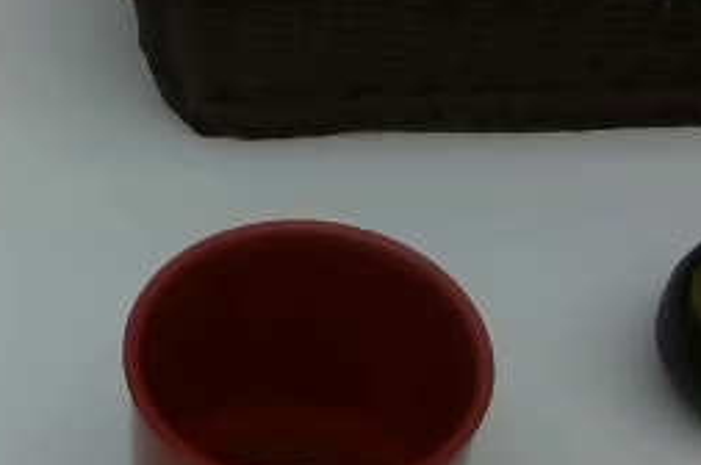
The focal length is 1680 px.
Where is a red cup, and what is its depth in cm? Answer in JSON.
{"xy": [303, 355], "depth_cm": 41.6}
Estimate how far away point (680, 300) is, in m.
0.45
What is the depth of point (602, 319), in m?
0.49
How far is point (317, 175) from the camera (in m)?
0.53
